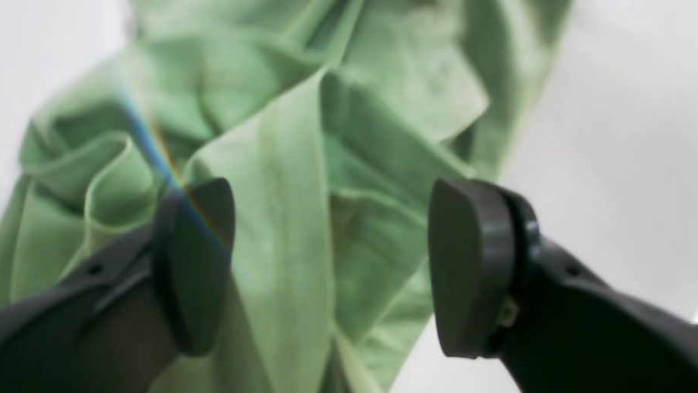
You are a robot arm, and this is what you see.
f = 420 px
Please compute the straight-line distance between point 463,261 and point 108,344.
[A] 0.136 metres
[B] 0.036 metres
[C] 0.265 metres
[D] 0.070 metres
[D]
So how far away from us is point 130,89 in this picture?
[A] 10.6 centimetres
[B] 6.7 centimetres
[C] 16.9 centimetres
[C]
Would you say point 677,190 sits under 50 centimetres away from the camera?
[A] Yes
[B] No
[A]
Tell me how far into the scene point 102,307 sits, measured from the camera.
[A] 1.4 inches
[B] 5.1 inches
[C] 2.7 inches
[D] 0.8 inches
[C]
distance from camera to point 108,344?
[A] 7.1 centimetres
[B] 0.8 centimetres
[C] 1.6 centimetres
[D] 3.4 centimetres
[A]
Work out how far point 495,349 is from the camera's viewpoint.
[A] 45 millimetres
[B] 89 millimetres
[B]
